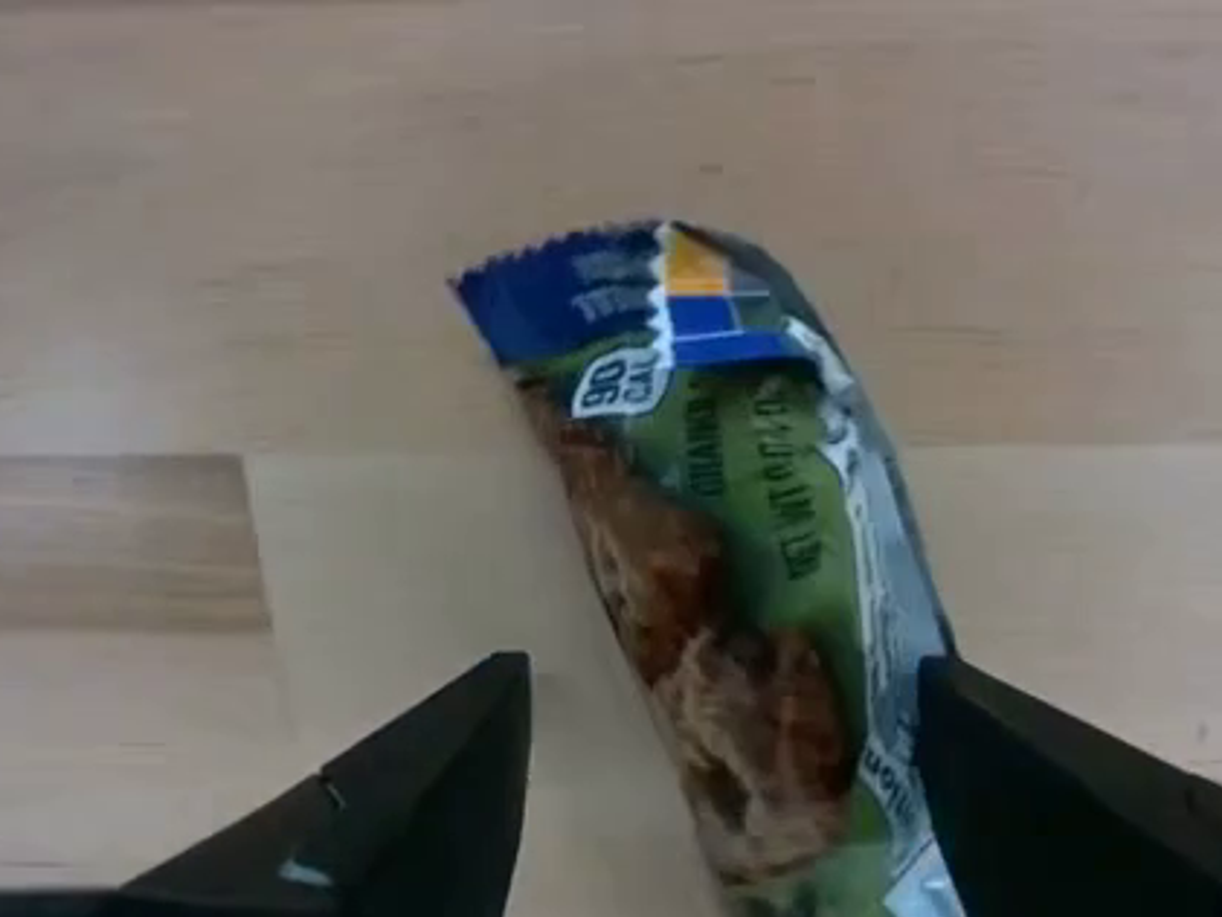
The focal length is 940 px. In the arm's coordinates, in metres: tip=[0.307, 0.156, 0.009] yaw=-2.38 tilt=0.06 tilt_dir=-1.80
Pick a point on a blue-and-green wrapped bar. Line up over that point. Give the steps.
Blue-and-green wrapped bar: at (750, 581)
Where the gripper would land: (725, 695)
Offset right in the picture: about -0.002 m
Offset up in the picture: about 0.023 m
Picture right, in the arm's axes = (cos(yaw), sin(yaw)) = (cos(-2.38), sin(-2.38)) = (-0.724, -0.690)
Picture up, in the arm's axes = (-sin(yaw), cos(yaw)) = (0.690, -0.724)
Move = offset right * picture right + offset up * picture up = -0.002 * (-0.724, -0.690) + 0.023 * (0.690, -0.724) = (0.017, -0.015) m
New position = tip + move = (0.307, 0.156) + (0.017, -0.015) = (0.324, 0.141) m
Distance to move = sqrt(0.017^2 + (-0.015)^2) = 0.023 m
Lined up before the move (within 0.02 m)? 0.023 >= 0.02, so no
